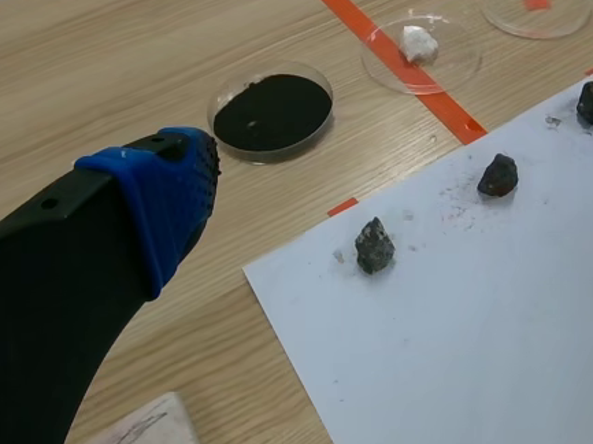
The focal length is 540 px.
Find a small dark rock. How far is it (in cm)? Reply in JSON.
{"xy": [500, 177], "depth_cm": 32.4}
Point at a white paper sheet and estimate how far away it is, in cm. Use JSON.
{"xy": [525, 341], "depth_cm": 27.6}
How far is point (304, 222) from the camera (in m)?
0.328
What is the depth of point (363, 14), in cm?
45.7
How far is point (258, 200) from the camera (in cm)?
34.0
